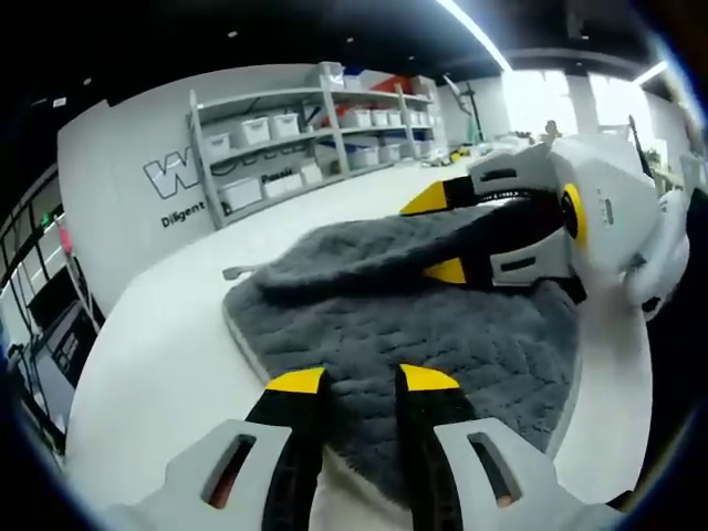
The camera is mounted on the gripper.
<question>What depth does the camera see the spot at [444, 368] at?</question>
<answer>11.3 cm.</answer>
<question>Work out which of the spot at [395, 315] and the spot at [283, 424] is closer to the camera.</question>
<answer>The spot at [283, 424].</answer>
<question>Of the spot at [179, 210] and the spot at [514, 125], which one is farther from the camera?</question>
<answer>The spot at [514, 125].</answer>
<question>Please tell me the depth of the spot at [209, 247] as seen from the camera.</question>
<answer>62.4 cm.</answer>
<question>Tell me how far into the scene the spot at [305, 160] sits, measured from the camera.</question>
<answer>280.1 cm.</answer>
